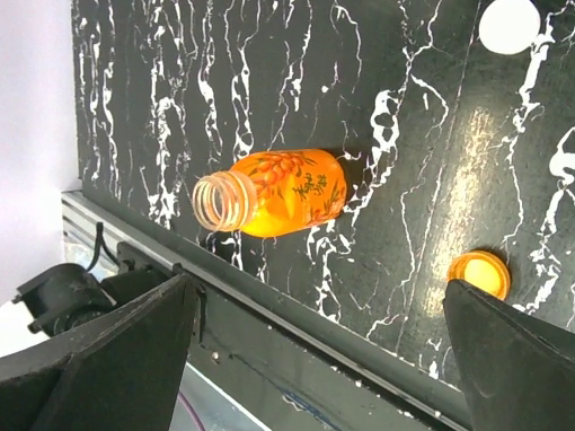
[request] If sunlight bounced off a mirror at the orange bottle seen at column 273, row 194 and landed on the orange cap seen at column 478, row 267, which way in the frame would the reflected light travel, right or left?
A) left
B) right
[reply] B
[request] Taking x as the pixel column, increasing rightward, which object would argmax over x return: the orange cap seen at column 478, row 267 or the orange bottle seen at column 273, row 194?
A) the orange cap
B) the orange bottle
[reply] A
